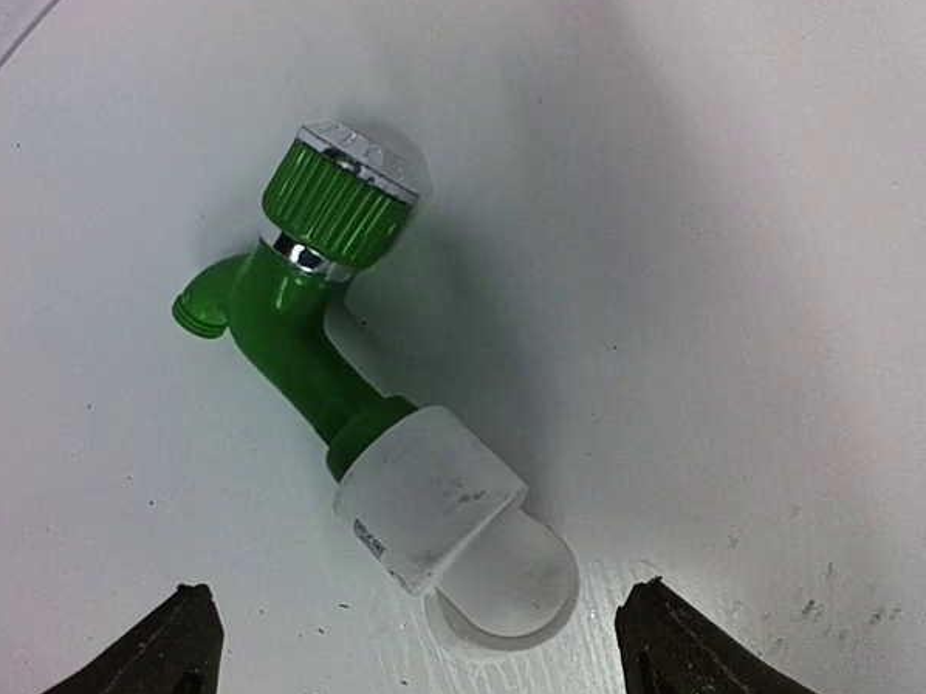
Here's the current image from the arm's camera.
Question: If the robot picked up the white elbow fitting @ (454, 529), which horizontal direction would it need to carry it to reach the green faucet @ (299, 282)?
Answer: Left.

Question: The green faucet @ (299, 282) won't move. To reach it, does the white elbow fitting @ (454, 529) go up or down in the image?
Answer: Up.

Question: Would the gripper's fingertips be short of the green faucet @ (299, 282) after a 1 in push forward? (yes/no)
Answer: Yes.

